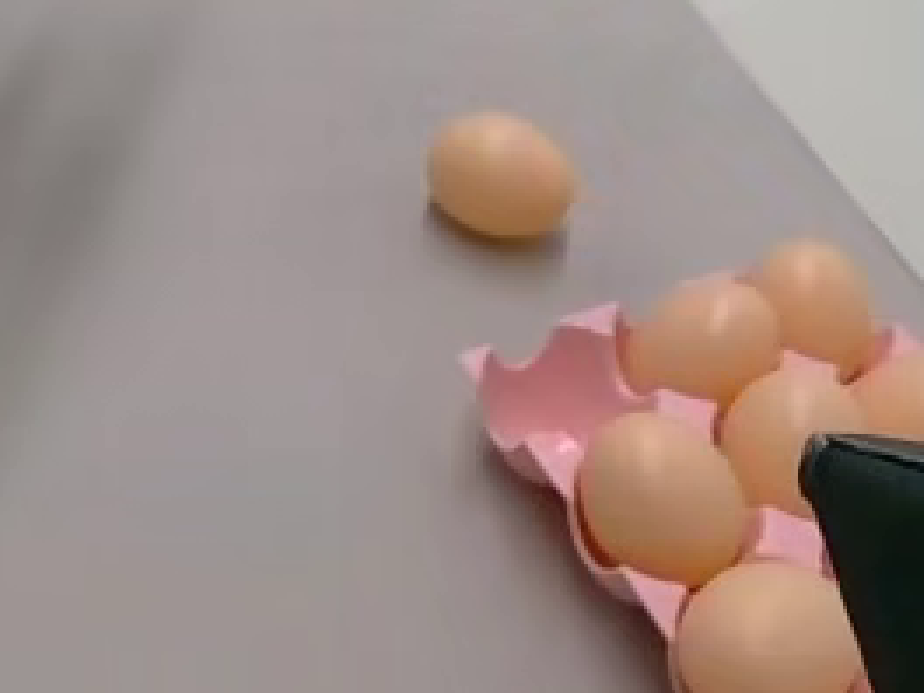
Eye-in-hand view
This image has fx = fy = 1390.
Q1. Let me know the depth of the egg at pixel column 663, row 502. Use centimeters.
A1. 34.5 cm.

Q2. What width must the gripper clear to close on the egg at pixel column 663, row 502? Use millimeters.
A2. 44 mm.

